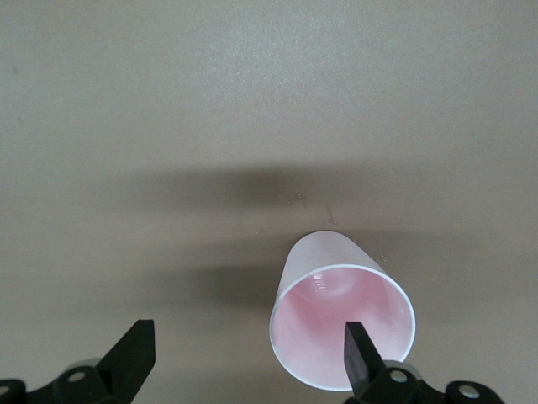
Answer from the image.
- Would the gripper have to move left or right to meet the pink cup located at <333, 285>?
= right
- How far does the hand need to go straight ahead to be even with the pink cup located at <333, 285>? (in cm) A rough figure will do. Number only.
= 8
